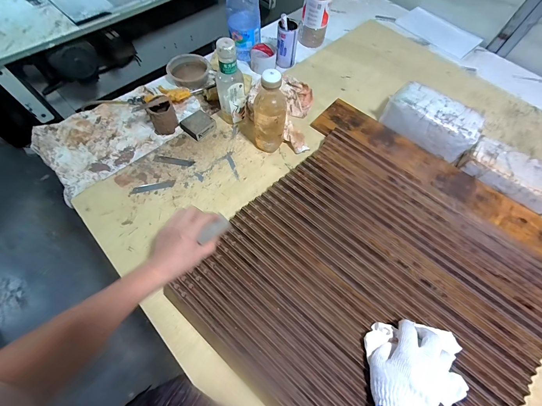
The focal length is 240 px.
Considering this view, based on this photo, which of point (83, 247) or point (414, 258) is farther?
point (83, 247)

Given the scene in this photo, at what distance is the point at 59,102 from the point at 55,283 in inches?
37.90

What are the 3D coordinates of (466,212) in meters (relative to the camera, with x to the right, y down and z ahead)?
(0.433, 0.020, 0.538)

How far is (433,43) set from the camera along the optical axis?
0.887 m

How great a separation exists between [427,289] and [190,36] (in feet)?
5.929

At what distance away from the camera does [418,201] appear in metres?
0.549

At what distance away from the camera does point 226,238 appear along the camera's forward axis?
19.05 inches

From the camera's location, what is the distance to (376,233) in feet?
1.656

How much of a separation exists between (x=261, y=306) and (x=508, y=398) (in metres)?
0.424

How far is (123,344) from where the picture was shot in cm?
115.5

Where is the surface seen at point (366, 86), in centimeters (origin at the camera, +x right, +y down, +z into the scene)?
(30.4, -37.3, 77.5)

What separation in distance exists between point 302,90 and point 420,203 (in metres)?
0.444

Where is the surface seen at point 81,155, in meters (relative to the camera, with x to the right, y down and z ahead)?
(-0.483, -0.122, 0.620)

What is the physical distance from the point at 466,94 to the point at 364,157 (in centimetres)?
49.3

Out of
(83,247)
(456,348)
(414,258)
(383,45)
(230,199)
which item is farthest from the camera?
(83,247)

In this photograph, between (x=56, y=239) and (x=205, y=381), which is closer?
(x=205, y=381)

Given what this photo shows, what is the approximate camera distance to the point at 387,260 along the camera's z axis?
48.3cm

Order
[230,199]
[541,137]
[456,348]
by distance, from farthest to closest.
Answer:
[541,137]
[230,199]
[456,348]

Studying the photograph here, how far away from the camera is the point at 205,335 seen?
1.349 ft

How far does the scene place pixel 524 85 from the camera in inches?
32.91

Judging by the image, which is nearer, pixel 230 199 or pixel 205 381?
pixel 205 381

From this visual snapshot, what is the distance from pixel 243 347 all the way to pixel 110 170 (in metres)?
0.516

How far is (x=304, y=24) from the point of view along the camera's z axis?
0.815 m
